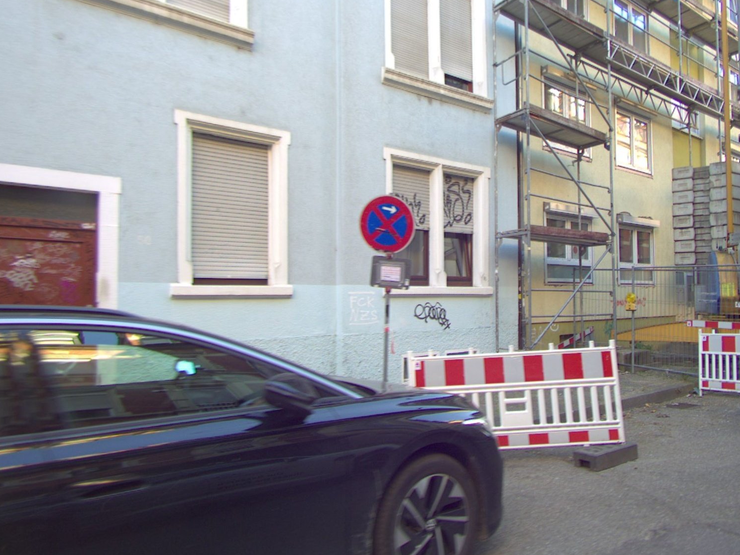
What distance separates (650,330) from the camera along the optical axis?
994 cm

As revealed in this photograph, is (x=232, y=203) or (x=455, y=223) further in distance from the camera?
(x=455, y=223)

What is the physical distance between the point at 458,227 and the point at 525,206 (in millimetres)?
1246

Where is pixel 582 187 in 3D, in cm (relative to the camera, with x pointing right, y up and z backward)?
(482, 196, -1083)

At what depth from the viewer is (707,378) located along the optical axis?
308 inches

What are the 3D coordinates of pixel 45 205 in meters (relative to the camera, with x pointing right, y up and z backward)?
(-3.61, 0.77, -5.66)

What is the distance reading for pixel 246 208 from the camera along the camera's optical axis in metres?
6.85

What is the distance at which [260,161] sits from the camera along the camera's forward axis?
6.99 metres

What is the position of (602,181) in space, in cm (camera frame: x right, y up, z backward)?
(549, 219, -1123)

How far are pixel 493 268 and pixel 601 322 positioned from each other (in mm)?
4100

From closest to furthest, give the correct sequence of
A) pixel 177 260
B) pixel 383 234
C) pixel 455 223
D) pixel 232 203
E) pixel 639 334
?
pixel 383 234
pixel 177 260
pixel 232 203
pixel 455 223
pixel 639 334

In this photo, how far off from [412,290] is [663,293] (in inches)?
344

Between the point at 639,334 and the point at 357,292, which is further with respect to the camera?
the point at 639,334

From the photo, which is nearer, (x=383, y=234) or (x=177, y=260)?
(x=383, y=234)

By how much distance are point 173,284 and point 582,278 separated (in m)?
8.61

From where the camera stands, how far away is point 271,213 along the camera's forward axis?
6.95m

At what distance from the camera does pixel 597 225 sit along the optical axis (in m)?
11.1

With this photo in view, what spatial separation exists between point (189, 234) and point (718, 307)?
997 centimetres

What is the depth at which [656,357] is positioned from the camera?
995 cm

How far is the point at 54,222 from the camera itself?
5676mm

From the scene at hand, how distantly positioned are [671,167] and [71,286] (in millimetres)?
12410

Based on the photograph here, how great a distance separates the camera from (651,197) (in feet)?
41.1

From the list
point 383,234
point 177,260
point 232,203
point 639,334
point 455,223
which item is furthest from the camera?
point 639,334
